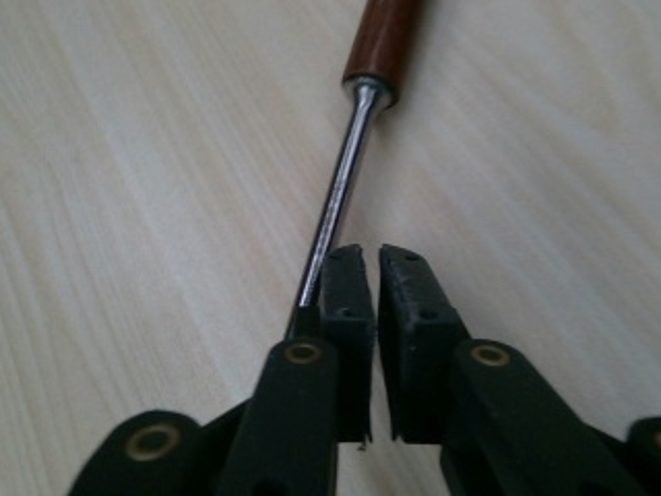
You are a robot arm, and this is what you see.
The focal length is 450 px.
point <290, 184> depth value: 13.6 centimetres.
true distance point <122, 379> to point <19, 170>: 8.0 centimetres.
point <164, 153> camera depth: 14.3 centimetres.
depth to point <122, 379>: 12.9 centimetres.
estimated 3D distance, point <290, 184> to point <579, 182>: 8.3 centimetres.
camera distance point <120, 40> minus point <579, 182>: 2.8 centimetres.
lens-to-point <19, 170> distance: 14.8 centimetres.
